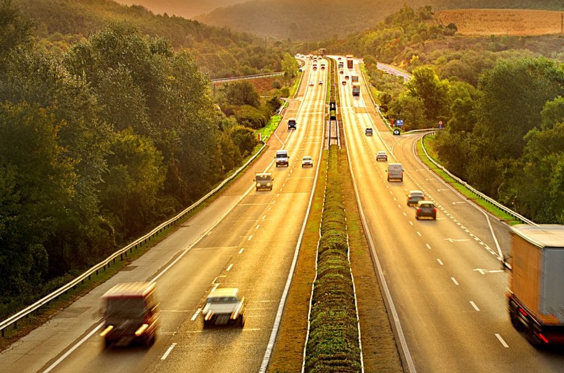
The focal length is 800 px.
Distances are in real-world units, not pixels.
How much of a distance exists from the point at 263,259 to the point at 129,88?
107 ft

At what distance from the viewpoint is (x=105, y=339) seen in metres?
33.4

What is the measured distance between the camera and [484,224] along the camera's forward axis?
63.5m

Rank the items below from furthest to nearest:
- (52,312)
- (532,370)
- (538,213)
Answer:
(538,213), (52,312), (532,370)

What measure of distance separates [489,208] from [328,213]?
16.0 m

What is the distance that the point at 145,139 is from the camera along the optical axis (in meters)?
74.6

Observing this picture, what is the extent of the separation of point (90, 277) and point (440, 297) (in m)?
21.9

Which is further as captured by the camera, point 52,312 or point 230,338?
point 52,312

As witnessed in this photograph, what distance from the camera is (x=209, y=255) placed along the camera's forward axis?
55979 millimetres

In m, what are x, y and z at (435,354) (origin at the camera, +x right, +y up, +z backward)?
(5.72, -6.29, -29.52)

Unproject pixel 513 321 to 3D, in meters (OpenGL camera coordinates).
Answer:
(9.79, -5.75, -33.22)

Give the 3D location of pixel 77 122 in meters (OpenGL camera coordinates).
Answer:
(-14.24, 4.50, -57.85)

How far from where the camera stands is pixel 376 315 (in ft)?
117

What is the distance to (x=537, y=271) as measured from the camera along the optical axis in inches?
1139

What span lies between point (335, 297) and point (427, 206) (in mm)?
32535

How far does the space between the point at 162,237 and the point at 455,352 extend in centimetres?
3914

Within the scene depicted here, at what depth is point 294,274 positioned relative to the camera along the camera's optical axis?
46.6m

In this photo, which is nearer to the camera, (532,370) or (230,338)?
(532,370)

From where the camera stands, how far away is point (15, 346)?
34611 mm

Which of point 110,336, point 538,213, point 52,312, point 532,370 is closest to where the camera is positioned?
point 532,370

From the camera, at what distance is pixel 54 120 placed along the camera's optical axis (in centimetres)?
5410

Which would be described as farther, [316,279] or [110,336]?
[316,279]

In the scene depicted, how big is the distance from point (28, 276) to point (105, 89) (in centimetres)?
3238
